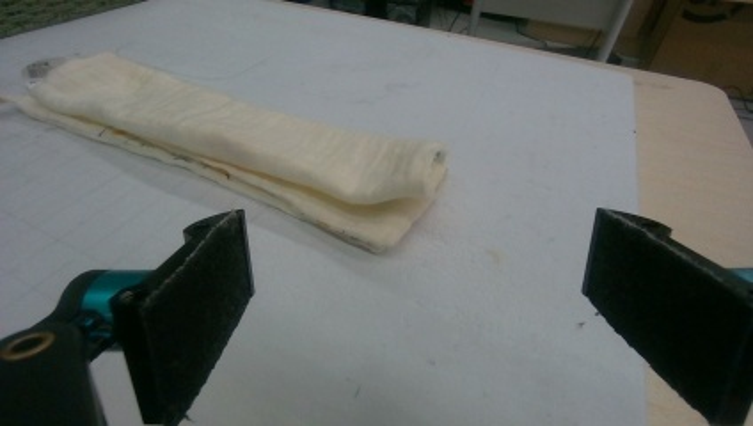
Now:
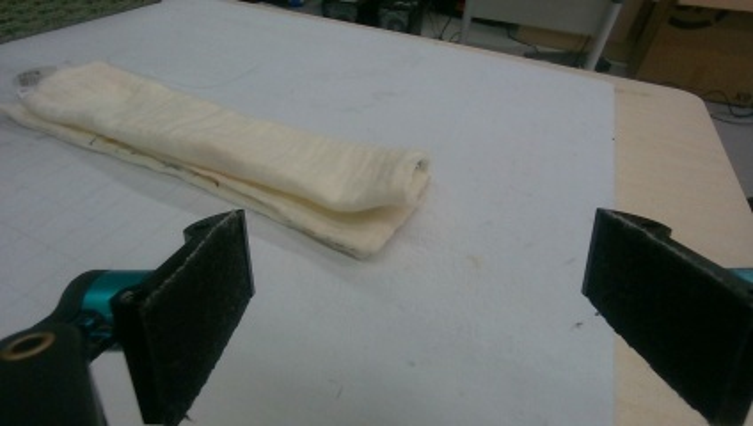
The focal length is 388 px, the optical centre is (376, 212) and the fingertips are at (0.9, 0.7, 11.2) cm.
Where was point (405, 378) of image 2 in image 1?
[426, 378]
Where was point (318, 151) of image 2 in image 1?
[332, 143]
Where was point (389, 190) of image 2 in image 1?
[407, 182]
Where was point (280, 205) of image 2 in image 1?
[293, 198]
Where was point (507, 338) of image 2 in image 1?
[530, 336]
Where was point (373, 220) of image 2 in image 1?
[390, 214]
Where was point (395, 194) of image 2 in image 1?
[413, 186]
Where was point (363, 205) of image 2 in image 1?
[379, 197]
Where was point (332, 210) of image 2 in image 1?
[347, 202]
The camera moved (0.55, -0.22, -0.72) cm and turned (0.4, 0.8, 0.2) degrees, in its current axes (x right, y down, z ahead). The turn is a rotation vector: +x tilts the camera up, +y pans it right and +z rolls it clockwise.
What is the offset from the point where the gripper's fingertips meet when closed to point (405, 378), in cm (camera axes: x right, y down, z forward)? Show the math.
Match in image 1: (426, 378)
Lens distortion: small
Corrected for the turn = (426, 378) rotated by (-0.4, -0.8, -0.2) degrees = (421, 381)
Parallax in x = 421 - 405 = 16 px
Pixels from centre = 421 - 376 = 45 px
Depth = (focal length * move right - pixels from centre * move ahead) / parallax = (388 * 0.55 - 45 * (-0.72)) / 16 = (213.4 - (-32.4)) / 16 = 245.8 / 16 = 15.4 cm
Right of the camera = (x - centre x) * depth / focal length = (405 - 376) * 15.4 / 388 = 1.2 cm
Down from the camera = (y - centre y) * depth / focal length = (378 - 212) * 15.4 / 388 = 6.6 cm
Offset = (right, down, depth) - fingertips = (1.2, 6.6, 15.4) - (0.9, 0.7, 11.2) = (0.3, 5.9, 4.2) cm
Would closing now pinch that exact spot? no
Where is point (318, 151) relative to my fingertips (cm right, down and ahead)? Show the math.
Match in image 1: (332, 143)
Lens distortion: small
Corrected for the turn = (332, 143) rotated by (-0.4, -0.8, -0.2) degrees = (326, 146)
Parallax in x = 326 - 318 = 8 px, too small to triangulate
Depth ~ 24.2 cm
Right of the camera = (x - centre x) * depth / focal length = (318 - 376) * 24.2 / 388 = -3.6 cm
Down from the camera = (y - centre y) * depth / focal length = (151 - 212) * 24.2 / 388 = -3.8 cm
Offset = (right, down, depth) - fingertips = (-3.6, -3.8, 24.2) - (0.9, 0.7, 11.2) = (-4.5, -4.5, 13.0) cm
Would closing now pinch that exact spot? no
